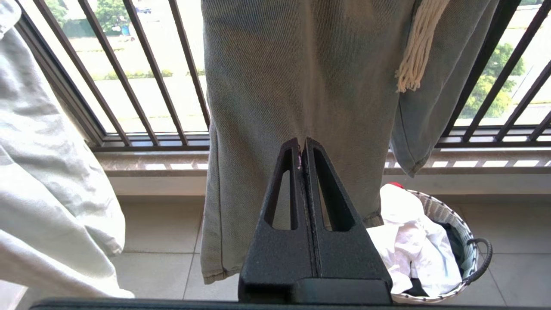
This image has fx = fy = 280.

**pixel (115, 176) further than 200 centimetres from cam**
no

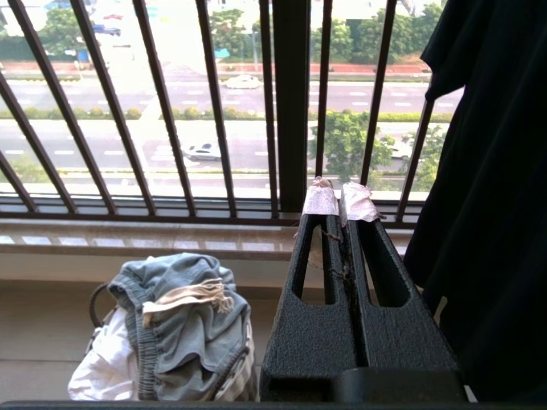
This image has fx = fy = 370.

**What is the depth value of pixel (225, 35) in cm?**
94 centimetres

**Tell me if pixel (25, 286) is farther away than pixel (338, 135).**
yes

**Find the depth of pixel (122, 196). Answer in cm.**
139 centimetres

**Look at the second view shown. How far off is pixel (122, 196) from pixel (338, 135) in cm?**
81 centimetres

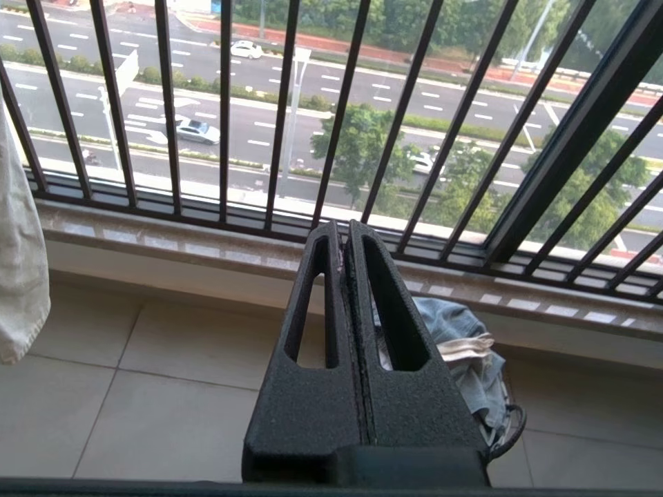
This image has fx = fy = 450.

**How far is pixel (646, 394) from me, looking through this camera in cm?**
158 centimetres

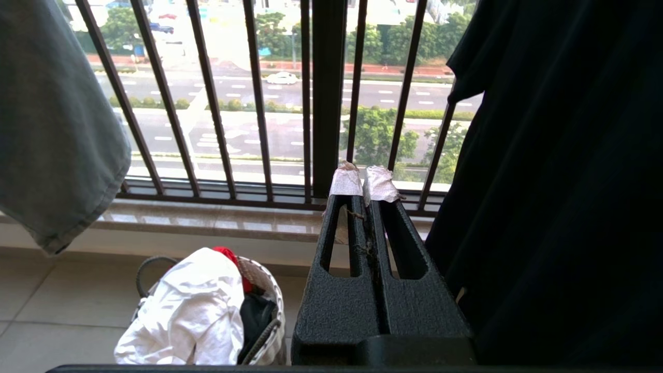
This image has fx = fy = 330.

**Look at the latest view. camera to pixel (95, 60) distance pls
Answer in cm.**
99 centimetres

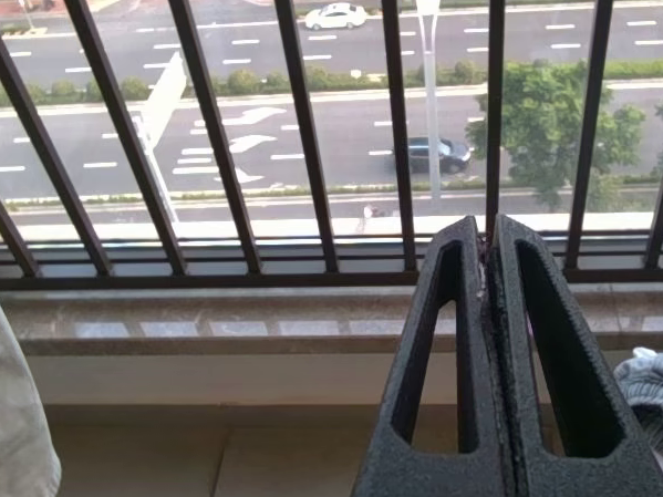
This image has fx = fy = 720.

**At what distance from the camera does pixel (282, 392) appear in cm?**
137 centimetres

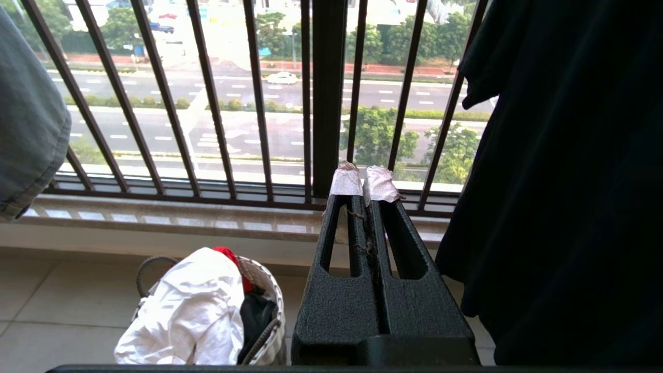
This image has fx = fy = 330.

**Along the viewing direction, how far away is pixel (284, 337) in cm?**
77 centimetres

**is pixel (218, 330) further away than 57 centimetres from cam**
yes

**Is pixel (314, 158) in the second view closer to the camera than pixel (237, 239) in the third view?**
yes

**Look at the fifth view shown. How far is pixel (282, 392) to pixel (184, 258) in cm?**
31 centimetres

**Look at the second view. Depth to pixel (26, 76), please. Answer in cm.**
108 centimetres

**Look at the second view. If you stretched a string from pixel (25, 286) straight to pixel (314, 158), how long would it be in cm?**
113 centimetres

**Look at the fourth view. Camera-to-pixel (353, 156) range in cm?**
116 centimetres

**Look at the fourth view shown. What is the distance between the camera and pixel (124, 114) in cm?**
111 centimetres

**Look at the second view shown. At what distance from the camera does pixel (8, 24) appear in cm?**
99 centimetres

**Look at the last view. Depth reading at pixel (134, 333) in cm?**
73 centimetres

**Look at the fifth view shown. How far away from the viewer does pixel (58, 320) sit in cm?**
140 centimetres

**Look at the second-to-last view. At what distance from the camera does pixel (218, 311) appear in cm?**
136 centimetres

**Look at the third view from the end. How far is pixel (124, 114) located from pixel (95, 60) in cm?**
18 centimetres

